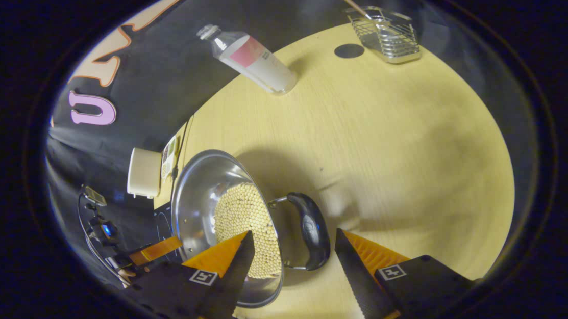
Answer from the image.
<question>How far apart, point to point, are the dark disc at (349, 51) and point (325, 164), in cm? Number only.</question>
<answer>23.6</answer>
<question>what is distance between the pot at (194, 193) and the tilted bottle at (250, 60)
I need it in cm. Number only.</question>
<answer>27.9</answer>
<question>Is point (233, 98) in front of the pot at (194, 193), as seen from the camera? Write 1 for yes and 0 for no.</question>
<answer>0</answer>
<question>How far does the camera sit from the tilted bottle at (250, 60), in cm? Number only.</question>
<answer>18.6</answer>
